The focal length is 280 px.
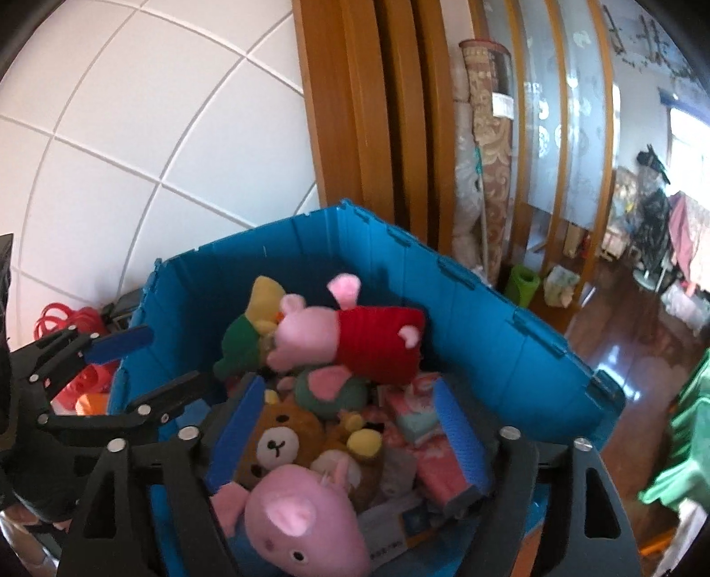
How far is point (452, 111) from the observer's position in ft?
2.29

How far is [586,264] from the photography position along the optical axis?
0.82m

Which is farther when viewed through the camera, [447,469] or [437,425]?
[437,425]

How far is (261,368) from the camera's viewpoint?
0.42 m

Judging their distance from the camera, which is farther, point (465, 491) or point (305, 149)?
point (305, 149)

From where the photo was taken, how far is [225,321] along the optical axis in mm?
504

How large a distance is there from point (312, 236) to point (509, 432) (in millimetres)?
492

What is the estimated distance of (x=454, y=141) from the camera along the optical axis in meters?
0.76

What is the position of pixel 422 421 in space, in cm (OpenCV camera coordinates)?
(8.0, 15.6, 29.3)

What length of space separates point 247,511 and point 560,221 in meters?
1.28

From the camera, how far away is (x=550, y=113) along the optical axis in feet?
2.35

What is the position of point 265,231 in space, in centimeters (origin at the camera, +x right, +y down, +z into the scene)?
(-16.3, -10.5, 47.8)

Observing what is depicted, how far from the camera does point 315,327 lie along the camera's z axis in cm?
30.1

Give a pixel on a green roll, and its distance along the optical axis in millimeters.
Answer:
[523,286], 1040 millimeters

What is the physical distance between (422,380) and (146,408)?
0.939 feet

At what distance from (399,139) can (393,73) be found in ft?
0.66

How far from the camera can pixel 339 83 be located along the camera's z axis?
54.8 centimetres

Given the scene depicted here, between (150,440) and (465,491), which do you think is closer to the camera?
(150,440)
